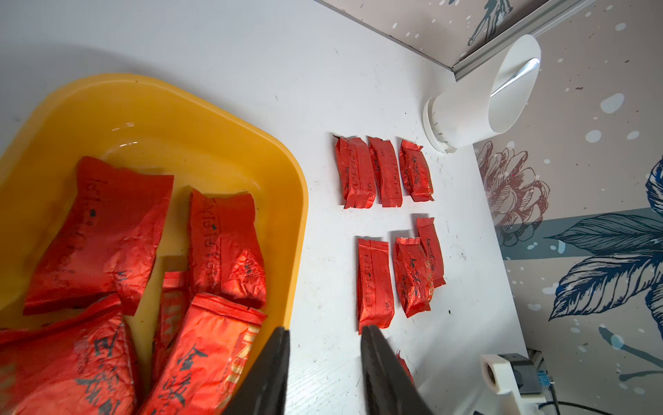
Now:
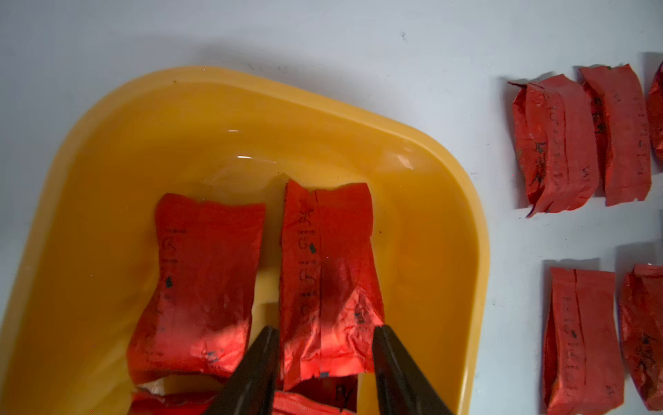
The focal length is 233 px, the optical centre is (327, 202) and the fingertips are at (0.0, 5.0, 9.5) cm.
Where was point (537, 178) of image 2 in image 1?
[346, 186]
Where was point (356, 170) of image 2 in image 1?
[239, 169]
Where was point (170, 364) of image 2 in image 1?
[79, 283]
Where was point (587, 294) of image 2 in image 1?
[375, 253]
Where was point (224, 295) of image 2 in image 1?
[137, 230]
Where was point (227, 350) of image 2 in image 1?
[135, 273]
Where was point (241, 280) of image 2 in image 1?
[151, 223]
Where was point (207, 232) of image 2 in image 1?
[123, 187]
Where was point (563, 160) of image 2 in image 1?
[357, 177]
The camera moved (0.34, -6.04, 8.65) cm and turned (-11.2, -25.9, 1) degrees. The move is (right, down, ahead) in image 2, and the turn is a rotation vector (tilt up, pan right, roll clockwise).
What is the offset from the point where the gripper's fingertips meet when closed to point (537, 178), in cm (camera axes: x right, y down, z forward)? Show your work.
Match in image 1: (346, 186)
Lens distortion: small
Without the rotation = (346, 186) rotated by (11.2, 25.9, -1) degrees = (467, 130)
Shift in x = 467 - 537 = -70 px
Pixels from centre = 467 - 327 = 140 px
Depth = (focal length · move right - pixels from centre · move ahead) / shift = (233 · 0.34 - 140 · 8.65) / (-70) = (79.22 - 1211) / (-70) = -1131.78 / (-70) = 16.2 cm
Right of the camera = (x - centre x) · depth / focal length = (537 - 327) · 16.2 / 233 = 14.6 cm
Down from the camera = (y - centre y) · depth / focal length = (178 - 202) · 16.2 / 233 = -1.7 cm
Offset = (right, down, depth) - fingertips = (14.6, -1.7, 16.2) - (0.0, 5.0, 9.5) = (14.6, -6.7, 6.7) cm
If I closed now, would that point be between the fingertips? no
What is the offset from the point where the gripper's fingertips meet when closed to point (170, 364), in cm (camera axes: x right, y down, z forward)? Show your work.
Match in image 1: (79, 283)
Lens distortion: small
Without the rotation = (79, 283) rotated by (11.2, 25.9, -1) degrees = (244, 222)
Shift in y = 222 - 364 = -142 px
Pixels from centre = 222 - 202 = 20 px
Depth = (focal length · move down - pixels from centre · move ahead) / shift = (233 · (-6.04) - 20 · 8.65) / (-142) = (-1407.32 - 173) / (-142) = -1580.32 / (-142) = 11.1 cm
Right of the camera ≈ -7.5 cm
Down from the camera ≈ 7.2 cm
Offset = (right, down, depth) - fingertips = (-7.5, 7.2, 11.1) - (0.0, 5.0, 9.5) = (-7.5, 2.2, 1.6) cm
If I closed now, would that point be between the fingertips? no
